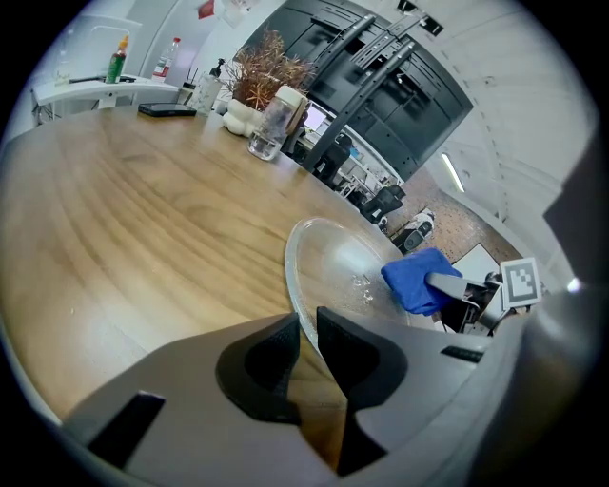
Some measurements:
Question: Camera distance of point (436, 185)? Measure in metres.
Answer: 3.343

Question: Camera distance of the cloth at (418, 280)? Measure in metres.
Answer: 0.219

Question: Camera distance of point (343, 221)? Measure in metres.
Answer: 0.339

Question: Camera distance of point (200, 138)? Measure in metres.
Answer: 0.194

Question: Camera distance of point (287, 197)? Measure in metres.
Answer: 0.243

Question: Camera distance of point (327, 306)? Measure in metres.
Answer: 0.135

